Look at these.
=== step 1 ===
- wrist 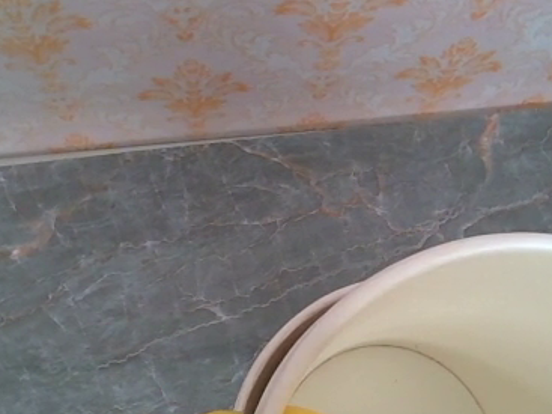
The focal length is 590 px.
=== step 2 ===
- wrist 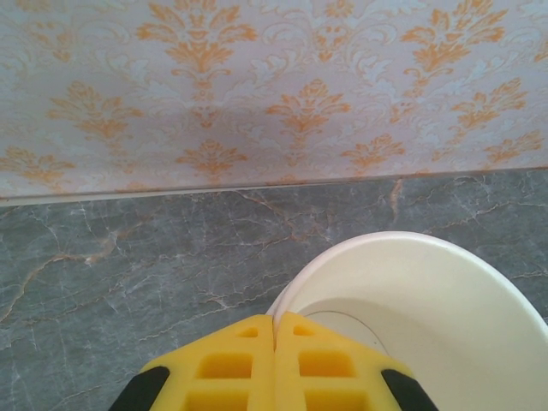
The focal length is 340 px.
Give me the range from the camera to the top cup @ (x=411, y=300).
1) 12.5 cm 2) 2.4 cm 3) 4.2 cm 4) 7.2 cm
1
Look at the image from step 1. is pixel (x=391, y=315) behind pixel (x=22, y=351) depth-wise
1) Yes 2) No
2
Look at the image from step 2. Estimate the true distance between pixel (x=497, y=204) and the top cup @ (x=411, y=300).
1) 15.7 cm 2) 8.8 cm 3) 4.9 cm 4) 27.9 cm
4
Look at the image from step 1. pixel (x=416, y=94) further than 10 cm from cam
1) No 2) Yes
2
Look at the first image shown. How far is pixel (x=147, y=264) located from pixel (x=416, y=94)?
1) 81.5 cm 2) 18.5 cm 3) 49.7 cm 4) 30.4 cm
2
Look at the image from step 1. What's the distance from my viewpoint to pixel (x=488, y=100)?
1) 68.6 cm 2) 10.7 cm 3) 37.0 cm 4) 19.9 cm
3
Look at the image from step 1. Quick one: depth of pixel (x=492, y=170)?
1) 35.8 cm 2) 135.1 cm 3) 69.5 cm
1
